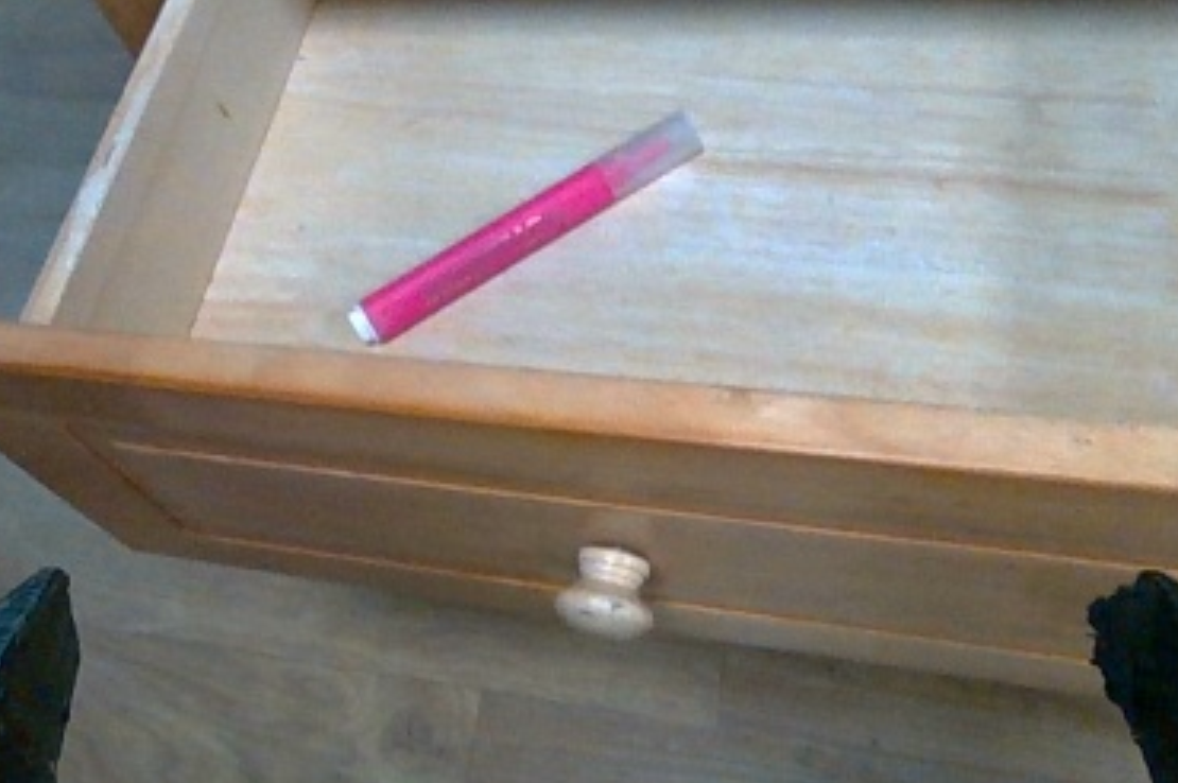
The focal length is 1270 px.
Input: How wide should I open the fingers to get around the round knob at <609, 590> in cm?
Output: approximately 2.2 centimeters
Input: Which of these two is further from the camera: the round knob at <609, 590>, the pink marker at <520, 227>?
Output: the pink marker
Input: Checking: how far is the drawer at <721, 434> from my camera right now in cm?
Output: approximately 25.5 centimeters
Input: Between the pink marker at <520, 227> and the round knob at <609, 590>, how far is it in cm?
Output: approximately 13.6 centimeters
